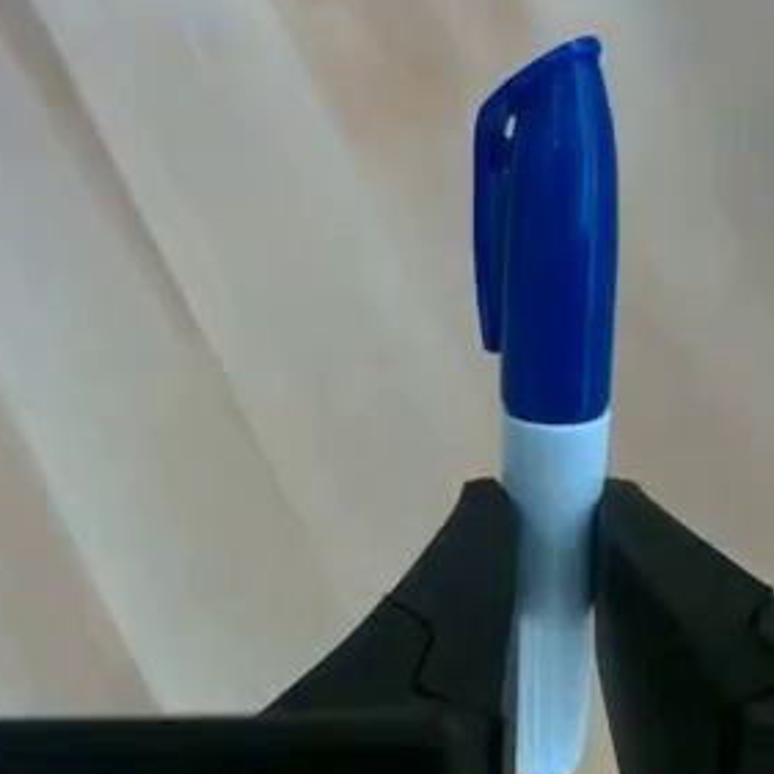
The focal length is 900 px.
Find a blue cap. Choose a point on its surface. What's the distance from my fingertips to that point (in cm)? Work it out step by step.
Where the fingertips would meet: pixel (568, 534), depth: about 10.9 cm
Blue cap: pixel (546, 139), depth: about 8.8 cm
Forward = object depth - fingertip depth = 8.8 - 10.9 = -2.1 cm
Right of the fingertips: about -0.4 cm
Down from the fingertips: about -4.2 cm
Distance = sqrt(forward^2 + right^2 + down^2) = sqrt((-2.1)^2 + (-0.4)^2 + (-4.2)^2) = 4.7 cm
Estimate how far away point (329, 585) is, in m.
0.174
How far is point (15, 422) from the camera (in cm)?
18.6
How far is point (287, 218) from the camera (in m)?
0.174
